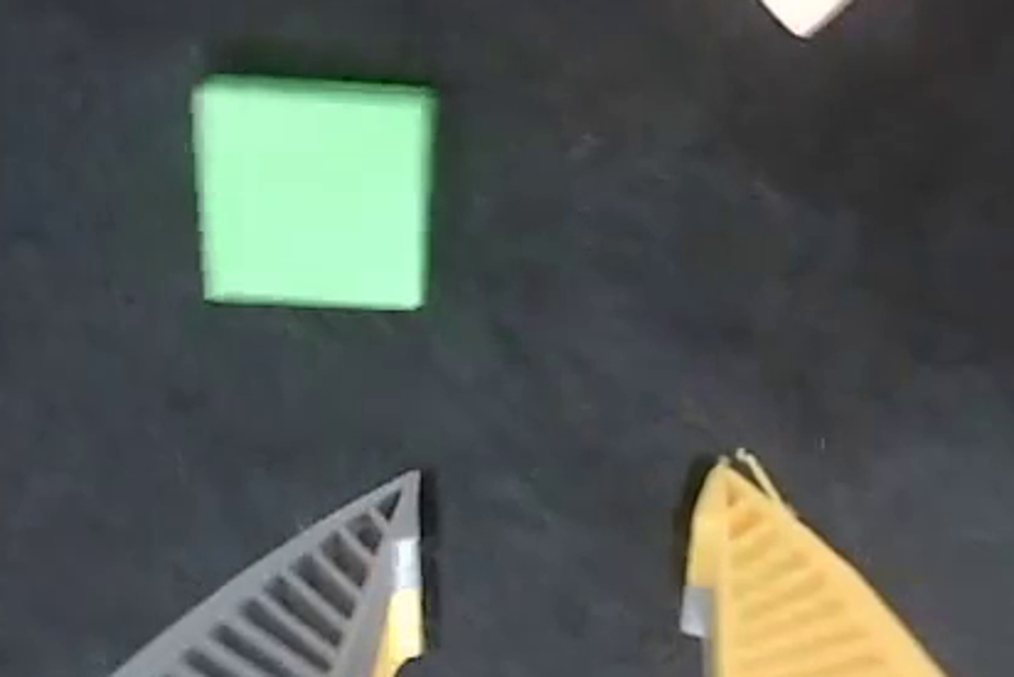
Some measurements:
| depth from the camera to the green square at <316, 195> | 17 cm. |
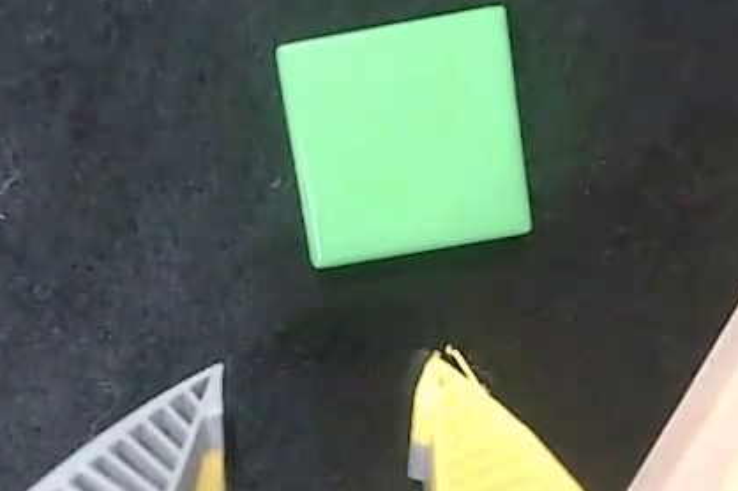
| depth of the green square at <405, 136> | 12 cm. |
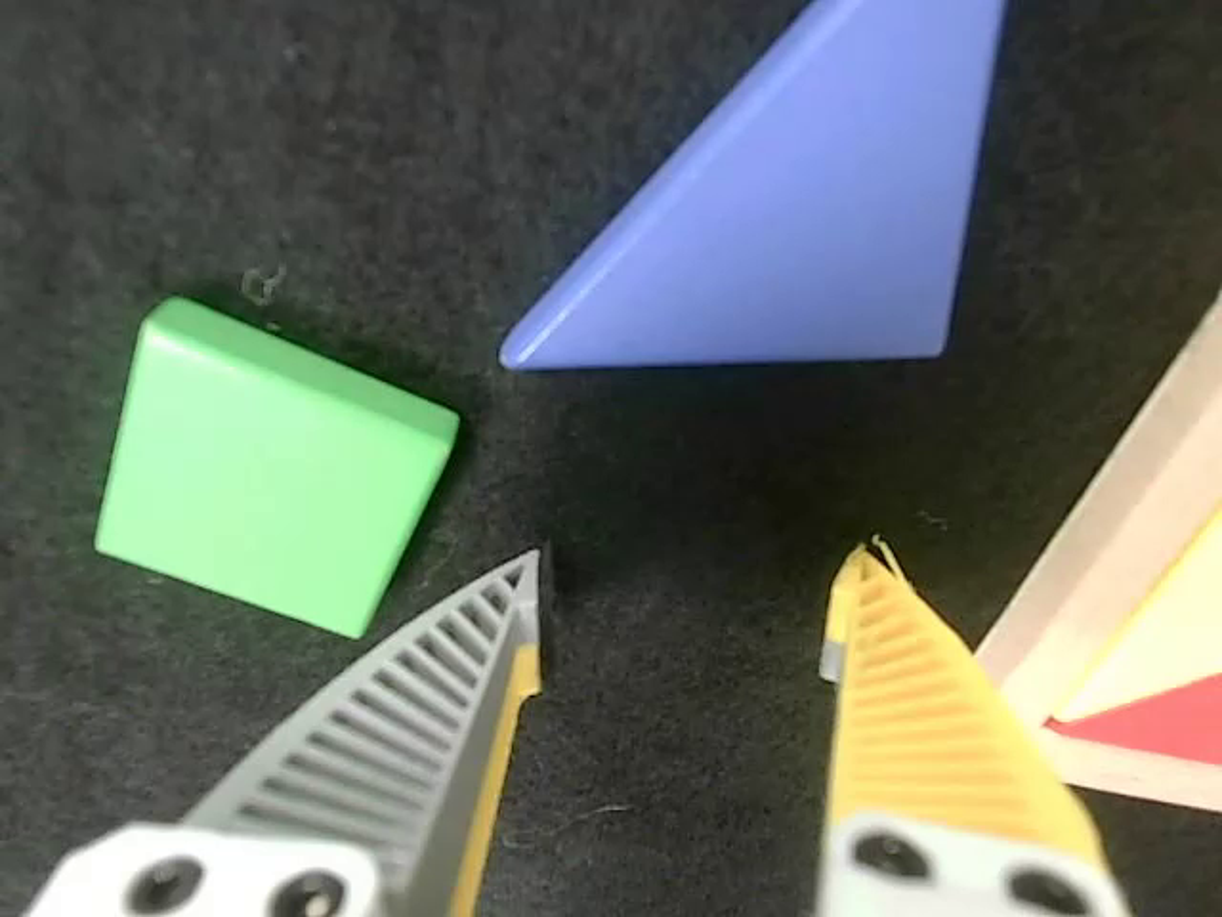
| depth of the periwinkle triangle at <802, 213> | 8 cm. |
